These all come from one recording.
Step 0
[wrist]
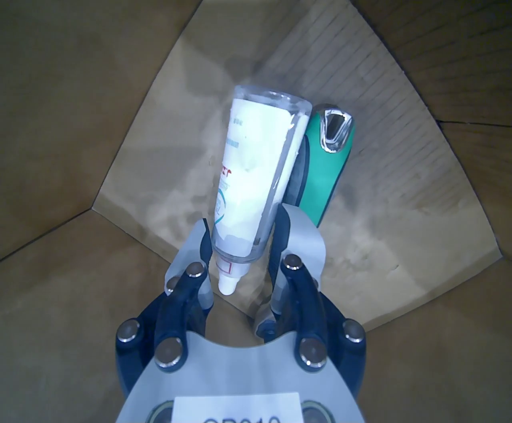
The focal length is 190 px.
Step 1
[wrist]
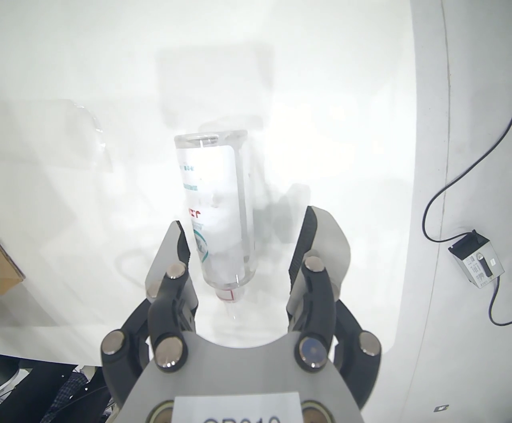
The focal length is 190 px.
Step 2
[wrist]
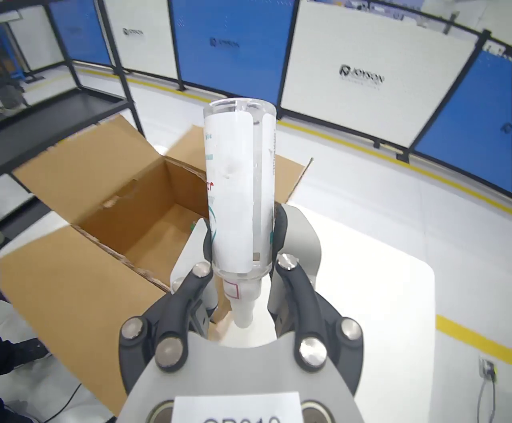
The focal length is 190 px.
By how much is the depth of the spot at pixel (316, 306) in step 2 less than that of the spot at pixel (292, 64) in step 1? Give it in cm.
3.4
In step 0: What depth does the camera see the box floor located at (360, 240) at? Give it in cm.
15.5
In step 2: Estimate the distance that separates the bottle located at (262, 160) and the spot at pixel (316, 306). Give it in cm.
6.6
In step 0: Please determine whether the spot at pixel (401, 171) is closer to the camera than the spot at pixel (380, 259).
yes
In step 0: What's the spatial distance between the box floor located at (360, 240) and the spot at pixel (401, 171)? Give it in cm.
5.9
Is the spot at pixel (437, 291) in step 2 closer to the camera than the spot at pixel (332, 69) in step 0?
no
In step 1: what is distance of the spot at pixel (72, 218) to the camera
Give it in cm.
16.4
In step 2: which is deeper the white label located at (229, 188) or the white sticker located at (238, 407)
white label
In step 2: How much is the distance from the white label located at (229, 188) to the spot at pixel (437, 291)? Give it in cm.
162.7
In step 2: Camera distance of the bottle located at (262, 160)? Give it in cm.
9.4
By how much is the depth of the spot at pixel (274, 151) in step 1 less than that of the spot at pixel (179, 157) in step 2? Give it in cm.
30.8
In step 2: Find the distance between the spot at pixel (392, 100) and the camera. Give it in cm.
178.0
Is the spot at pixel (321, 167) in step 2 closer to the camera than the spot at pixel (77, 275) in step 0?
no
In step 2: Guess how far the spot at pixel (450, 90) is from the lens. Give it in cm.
149.9
